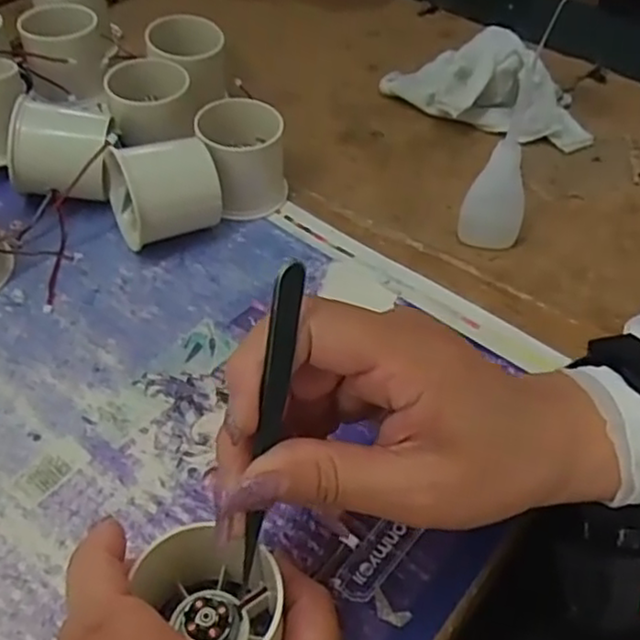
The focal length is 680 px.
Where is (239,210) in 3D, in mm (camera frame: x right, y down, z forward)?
(-48, -65, 407)

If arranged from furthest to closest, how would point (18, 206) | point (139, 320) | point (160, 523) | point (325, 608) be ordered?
1. point (18, 206)
2. point (139, 320)
3. point (160, 523)
4. point (325, 608)

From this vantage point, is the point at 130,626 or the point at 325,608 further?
the point at 325,608

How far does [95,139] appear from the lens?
0.381 metres

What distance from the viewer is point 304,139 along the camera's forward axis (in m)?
0.470

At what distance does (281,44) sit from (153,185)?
24.7 centimetres

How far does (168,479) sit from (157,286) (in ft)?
0.387

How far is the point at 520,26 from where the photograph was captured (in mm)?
637

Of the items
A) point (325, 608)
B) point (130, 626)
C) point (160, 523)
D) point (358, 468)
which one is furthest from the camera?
point (160, 523)

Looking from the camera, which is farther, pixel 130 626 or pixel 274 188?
pixel 274 188

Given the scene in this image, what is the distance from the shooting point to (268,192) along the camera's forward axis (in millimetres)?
410

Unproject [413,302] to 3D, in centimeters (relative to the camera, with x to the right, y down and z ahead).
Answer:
(5.1, -1.0, 37.4)

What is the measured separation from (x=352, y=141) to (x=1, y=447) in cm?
29.4

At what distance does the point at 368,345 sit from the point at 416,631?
0.427 feet

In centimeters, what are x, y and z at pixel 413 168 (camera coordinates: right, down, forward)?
(6.2, -10.2, 45.9)

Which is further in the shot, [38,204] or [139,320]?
[38,204]

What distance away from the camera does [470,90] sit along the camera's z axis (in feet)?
1.529

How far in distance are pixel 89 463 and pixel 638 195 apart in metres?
0.369

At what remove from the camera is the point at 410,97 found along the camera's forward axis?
0.500 metres

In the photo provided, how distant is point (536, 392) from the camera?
0.793 ft

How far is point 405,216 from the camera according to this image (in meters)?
0.424

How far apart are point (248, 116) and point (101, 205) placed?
0.102 m

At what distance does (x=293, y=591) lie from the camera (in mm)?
241
